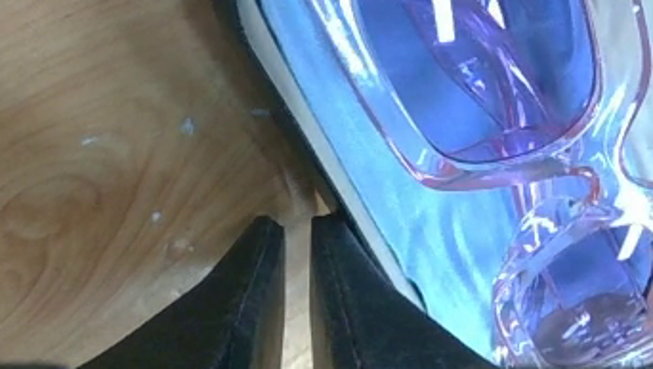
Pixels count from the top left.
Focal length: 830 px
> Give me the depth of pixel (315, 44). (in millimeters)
119 millimeters
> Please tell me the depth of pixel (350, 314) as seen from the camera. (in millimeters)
96 millimeters
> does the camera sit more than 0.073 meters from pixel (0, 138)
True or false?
true
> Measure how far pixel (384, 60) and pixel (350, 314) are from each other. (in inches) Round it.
2 inches
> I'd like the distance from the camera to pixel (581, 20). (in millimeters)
135 millimeters
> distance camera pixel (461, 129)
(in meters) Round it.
0.14 meters
